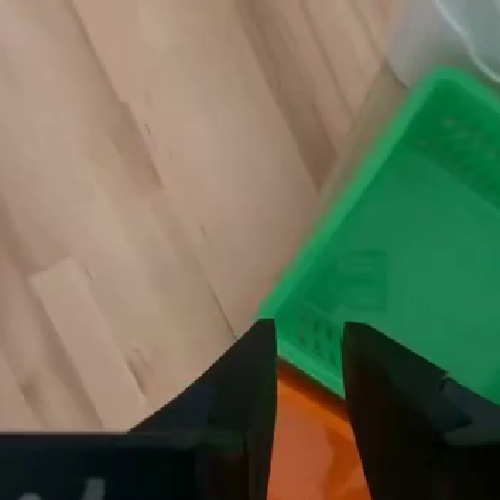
**Question:** How far should the hand move laterally to line up with the green basket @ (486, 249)? [meters] Reply in plain English.
**Answer:** Close to 0.091 meters right.

**Question:** Given the gripper's current pointing direction, how far ahead of the fingertips is the green basket? [meters] Reply in plain English.
**Answer:** Around 0.107 meters to go.

